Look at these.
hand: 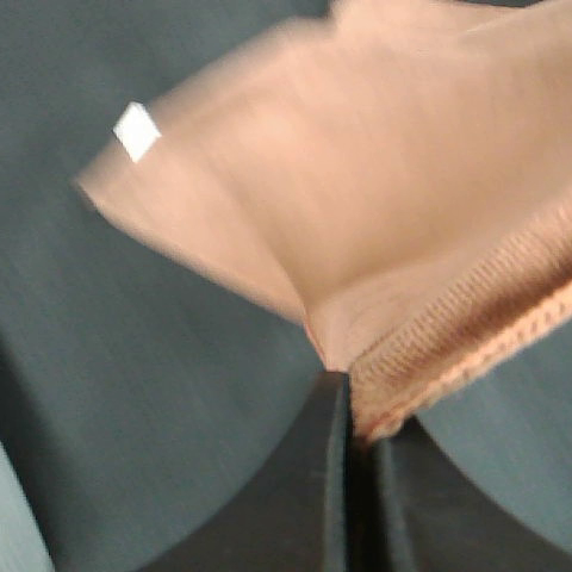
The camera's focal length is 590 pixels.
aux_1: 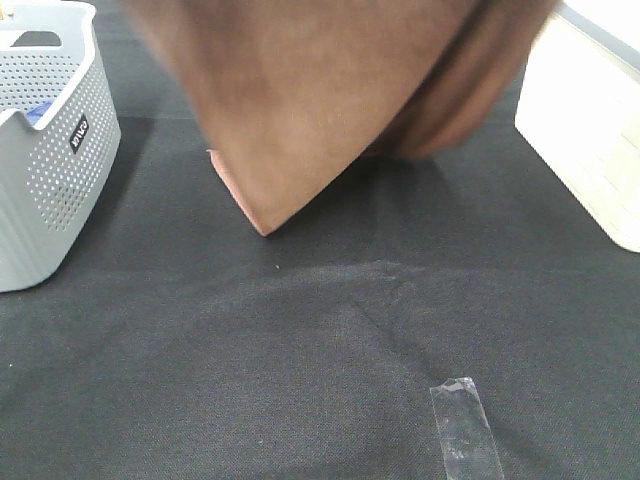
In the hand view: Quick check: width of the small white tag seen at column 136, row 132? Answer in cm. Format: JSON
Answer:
{"result_cm": 2.8}
